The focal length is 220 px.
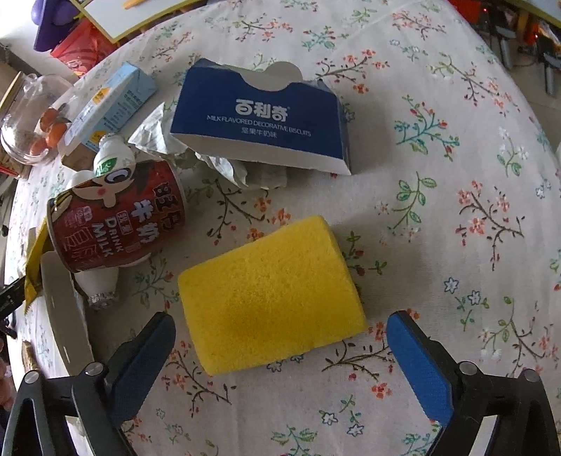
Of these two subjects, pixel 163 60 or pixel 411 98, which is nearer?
pixel 411 98

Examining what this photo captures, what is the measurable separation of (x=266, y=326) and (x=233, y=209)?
90mm

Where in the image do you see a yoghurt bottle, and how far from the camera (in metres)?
(109, 158), 0.138 metres

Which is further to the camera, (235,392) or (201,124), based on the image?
(235,392)

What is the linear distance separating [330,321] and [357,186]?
0.094 m

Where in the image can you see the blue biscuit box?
[259, 119]

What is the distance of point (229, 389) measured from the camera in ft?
0.469

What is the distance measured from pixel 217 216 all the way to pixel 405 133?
0.154 m

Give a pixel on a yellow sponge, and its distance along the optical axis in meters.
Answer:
[270, 294], 0.115 meters

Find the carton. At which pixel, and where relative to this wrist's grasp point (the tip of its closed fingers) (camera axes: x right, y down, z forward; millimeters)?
[112, 105], offset (-159, -160, 23)

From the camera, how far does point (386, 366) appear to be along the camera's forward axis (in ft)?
0.404

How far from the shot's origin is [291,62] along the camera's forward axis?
0.154m

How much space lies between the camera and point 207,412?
14.1 centimetres

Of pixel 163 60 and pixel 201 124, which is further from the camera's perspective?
pixel 163 60

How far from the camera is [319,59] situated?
149mm

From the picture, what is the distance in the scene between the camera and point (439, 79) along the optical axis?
125 millimetres

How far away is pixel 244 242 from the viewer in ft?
0.528

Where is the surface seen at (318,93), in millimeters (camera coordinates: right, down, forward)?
(24, -87, 123)

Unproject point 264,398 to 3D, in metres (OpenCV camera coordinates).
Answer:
(-0.010, 0.116, 0.136)

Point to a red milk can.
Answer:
[116, 224]

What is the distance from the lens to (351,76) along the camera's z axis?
14.6 centimetres

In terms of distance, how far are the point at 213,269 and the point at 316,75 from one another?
0.161 metres
